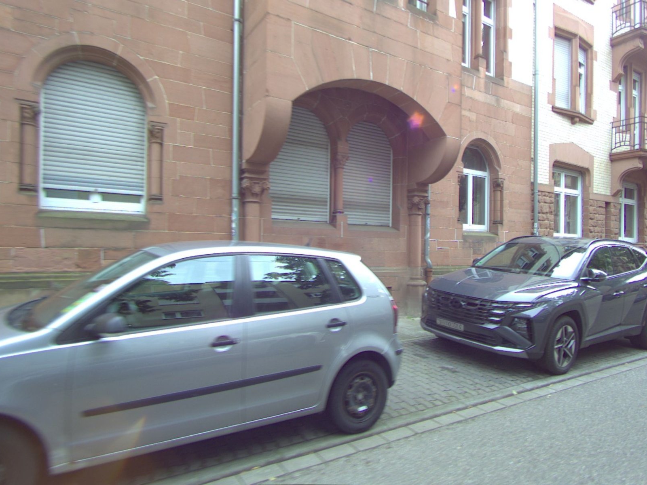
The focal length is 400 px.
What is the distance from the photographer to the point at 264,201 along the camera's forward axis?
655 cm

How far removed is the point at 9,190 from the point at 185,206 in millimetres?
2104

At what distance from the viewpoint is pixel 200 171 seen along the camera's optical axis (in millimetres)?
5980

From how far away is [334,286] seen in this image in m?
3.31

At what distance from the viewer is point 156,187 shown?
18.6 feet

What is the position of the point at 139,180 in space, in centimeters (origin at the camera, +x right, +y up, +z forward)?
(-270, 88, 572)

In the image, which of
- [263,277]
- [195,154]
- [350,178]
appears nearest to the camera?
[263,277]

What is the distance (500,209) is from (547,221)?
2.14 meters

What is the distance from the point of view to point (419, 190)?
8212 mm

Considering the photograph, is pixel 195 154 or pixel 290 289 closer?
pixel 290 289

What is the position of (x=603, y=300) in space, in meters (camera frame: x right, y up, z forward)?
(3.82, -0.77, 5.63)

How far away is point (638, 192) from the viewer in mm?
14510

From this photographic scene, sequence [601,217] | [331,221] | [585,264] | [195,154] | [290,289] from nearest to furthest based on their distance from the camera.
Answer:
1. [290,289]
2. [585,264]
3. [195,154]
4. [331,221]
5. [601,217]

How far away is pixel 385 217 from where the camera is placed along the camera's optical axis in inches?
329

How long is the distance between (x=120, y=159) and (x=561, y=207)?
41.7 ft

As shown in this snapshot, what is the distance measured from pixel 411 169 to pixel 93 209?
18.9 ft

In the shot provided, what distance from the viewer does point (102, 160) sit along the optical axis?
5.46 metres

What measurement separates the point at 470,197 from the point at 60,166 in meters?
9.08

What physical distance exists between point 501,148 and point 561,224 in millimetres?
4434

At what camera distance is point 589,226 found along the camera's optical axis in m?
12.6

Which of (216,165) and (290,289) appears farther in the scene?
(216,165)

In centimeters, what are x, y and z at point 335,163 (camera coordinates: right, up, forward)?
(21, 143, 746)

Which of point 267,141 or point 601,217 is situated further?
point 601,217
